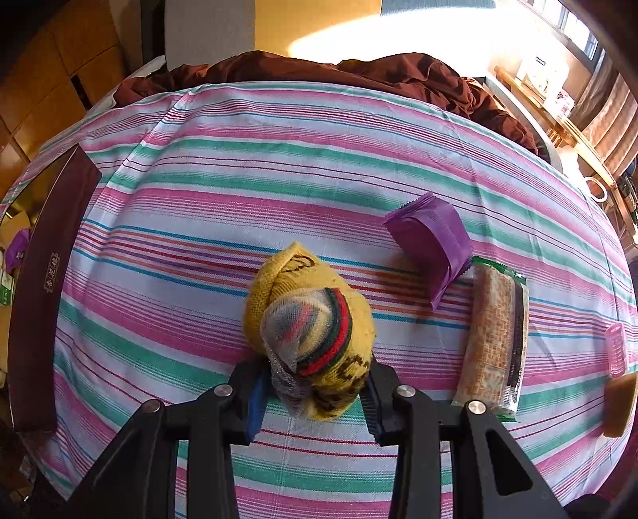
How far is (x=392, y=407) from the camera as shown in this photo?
7.2 centimetres

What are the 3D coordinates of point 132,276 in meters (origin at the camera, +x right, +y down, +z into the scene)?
(-0.125, -0.001, 0.135)

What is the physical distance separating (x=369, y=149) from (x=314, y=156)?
50 mm

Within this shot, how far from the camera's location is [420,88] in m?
0.31

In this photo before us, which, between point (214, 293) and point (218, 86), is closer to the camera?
point (214, 293)

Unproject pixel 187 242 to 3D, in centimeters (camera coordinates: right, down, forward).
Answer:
(-8.4, -2.4, 14.7)

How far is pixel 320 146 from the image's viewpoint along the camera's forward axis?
187mm

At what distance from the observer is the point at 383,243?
15.3 cm

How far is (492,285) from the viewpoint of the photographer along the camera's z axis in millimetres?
123

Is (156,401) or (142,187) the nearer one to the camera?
(156,401)

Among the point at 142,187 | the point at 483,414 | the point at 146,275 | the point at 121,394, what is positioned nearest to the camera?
the point at 483,414

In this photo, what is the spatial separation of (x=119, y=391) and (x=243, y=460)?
0.09 m

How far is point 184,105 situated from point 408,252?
320 millimetres

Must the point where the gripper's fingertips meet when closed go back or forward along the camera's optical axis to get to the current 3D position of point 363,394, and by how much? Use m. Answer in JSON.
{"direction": "back", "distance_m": 0.041}

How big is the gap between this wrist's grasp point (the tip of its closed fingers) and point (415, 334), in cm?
5.8

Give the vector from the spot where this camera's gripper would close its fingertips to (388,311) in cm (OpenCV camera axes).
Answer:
(4.2, -1.8, 0.7)

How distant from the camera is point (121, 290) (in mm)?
131

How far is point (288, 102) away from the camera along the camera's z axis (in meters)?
0.22

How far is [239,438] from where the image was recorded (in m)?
0.06

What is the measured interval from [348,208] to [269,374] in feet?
0.39

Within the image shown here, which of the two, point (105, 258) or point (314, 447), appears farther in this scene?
point (105, 258)

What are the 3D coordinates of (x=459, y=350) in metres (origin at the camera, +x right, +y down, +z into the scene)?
(0.090, 0.044, 0.128)

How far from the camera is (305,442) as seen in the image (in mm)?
106

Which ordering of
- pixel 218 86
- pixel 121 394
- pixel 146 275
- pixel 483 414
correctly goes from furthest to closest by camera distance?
pixel 218 86, pixel 146 275, pixel 121 394, pixel 483 414

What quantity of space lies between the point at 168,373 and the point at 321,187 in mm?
159

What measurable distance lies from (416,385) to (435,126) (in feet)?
0.87

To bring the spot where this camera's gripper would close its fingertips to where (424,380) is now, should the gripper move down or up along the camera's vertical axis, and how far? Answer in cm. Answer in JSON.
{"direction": "down", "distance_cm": 2.1}
